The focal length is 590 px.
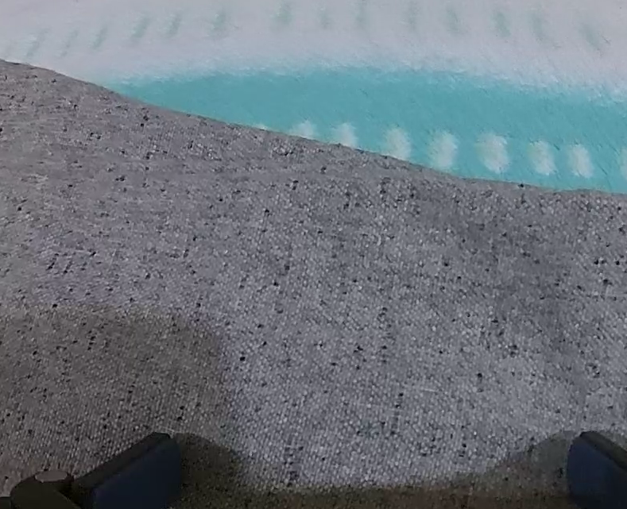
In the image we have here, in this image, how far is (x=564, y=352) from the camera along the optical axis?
12.9 centimetres

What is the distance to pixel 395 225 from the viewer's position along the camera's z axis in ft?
0.490

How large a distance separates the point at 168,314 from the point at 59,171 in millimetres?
66

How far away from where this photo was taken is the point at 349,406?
0.423ft

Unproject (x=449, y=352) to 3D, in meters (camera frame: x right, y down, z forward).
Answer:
(0.031, 0.022, 0.132)

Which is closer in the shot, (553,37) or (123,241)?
(123,241)

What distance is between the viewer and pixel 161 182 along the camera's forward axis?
16.6 cm

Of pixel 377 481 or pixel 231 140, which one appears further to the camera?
pixel 231 140

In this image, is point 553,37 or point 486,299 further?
point 553,37

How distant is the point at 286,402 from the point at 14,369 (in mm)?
75

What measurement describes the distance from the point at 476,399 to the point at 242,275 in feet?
0.210

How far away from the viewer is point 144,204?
16.3 cm

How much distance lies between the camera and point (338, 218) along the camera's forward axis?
0.500ft

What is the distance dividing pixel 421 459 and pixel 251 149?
0.316ft

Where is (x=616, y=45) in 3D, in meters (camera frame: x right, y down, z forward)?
(0.129, -0.096, 0.225)

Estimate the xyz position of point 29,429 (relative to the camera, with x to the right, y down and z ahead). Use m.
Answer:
(-0.075, 0.043, 0.137)

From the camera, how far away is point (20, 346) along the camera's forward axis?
145 mm

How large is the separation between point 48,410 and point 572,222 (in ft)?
0.474

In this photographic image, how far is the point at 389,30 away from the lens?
0.749 feet

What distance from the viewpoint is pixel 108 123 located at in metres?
0.179

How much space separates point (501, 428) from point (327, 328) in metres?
0.046
